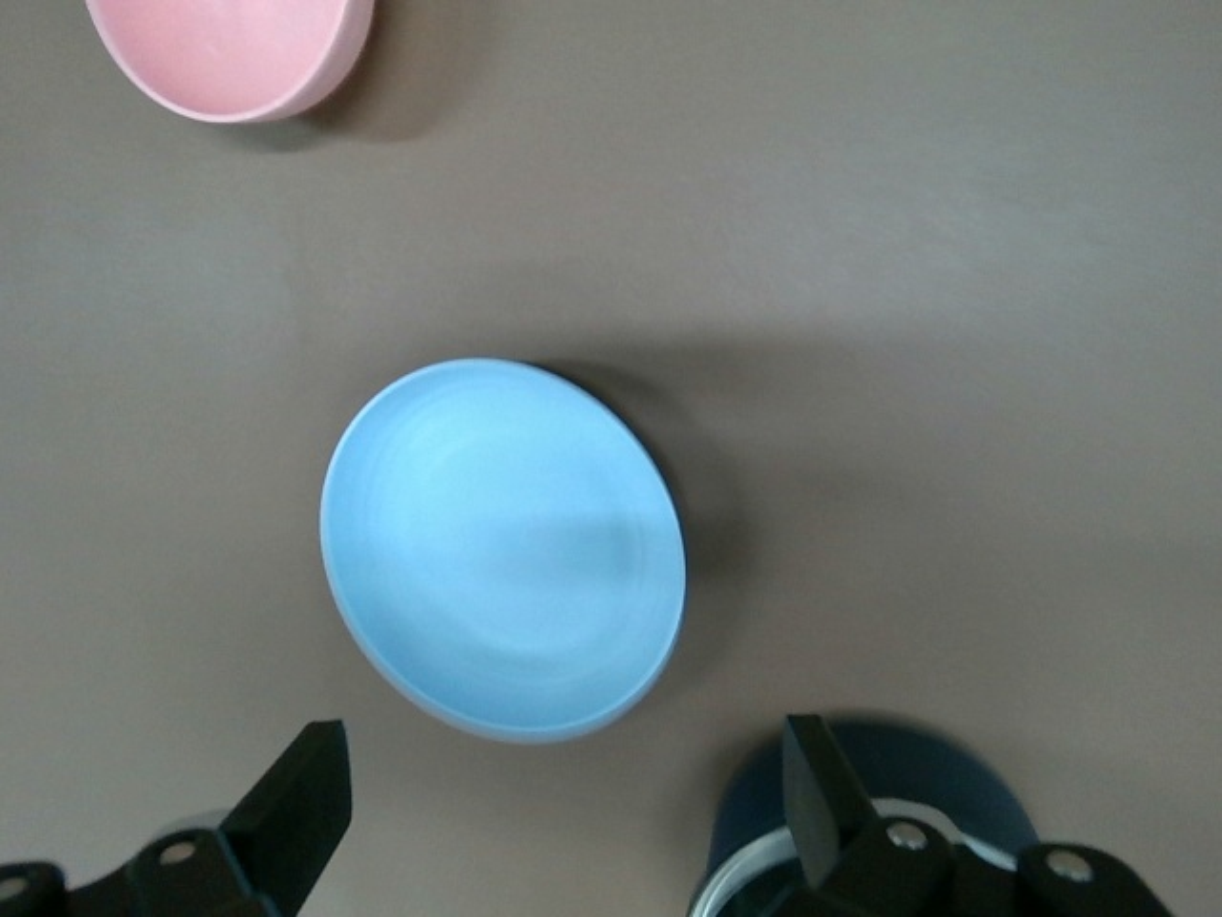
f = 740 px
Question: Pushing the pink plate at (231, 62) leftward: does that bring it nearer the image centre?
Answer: no

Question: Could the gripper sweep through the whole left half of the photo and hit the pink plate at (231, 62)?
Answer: yes

